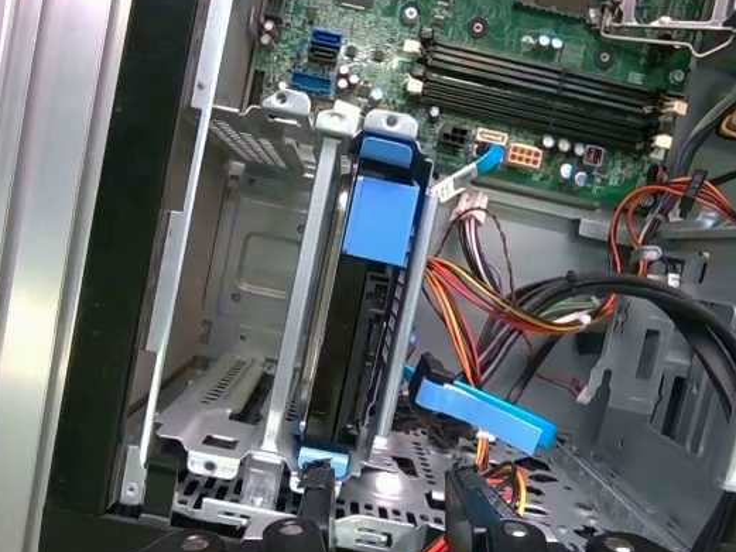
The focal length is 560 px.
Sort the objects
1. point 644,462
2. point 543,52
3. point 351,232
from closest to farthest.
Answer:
point 351,232, point 644,462, point 543,52

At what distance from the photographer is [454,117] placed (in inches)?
12.82

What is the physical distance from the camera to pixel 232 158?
323mm

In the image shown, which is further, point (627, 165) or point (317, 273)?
point (627, 165)

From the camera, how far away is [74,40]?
32.9cm

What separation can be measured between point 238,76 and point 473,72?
131mm

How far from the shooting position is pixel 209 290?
33.7cm

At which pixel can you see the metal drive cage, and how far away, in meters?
[233,363], 0.312 meters

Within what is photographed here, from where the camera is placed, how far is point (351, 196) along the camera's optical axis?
7.39 inches

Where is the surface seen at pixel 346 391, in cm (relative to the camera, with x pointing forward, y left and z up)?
(19.3, 0.7, -4.0)

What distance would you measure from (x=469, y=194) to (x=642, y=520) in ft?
0.615

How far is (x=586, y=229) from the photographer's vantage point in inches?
13.35

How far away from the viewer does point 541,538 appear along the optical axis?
0.104m

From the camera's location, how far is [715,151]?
0.347 metres

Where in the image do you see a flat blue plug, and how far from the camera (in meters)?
[483,411], 0.160 meters

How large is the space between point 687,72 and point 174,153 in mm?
307

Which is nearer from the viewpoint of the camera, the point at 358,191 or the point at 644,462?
the point at 358,191

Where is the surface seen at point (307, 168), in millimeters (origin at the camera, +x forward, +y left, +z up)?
(310, 34, 59)

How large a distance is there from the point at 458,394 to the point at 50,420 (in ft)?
0.967

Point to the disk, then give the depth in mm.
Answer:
(360, 348), 192 mm
